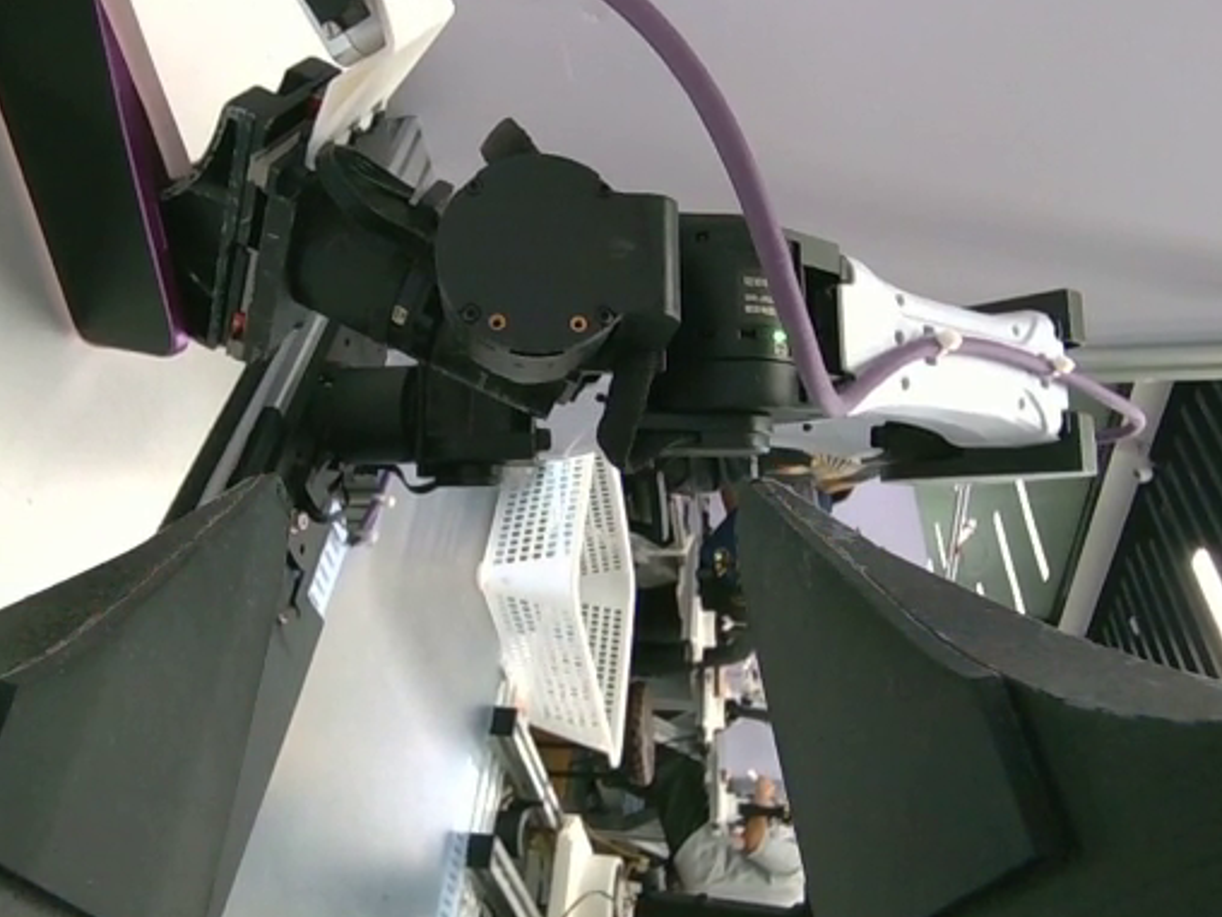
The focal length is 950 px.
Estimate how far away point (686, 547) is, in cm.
333.1
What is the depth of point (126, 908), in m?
0.09
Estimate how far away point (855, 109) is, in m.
0.73
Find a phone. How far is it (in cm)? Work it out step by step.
Position in the image: (85, 111)
Endpoints: (21, 174), (173, 120)
Apparent size = √((173 − 21)² + (174 − 120)²) = 161 px
True size ≈ 6.0 cm
Depth = focal length × true size / apparent size = 950 × 6.0 / 161 = 35.4 cm
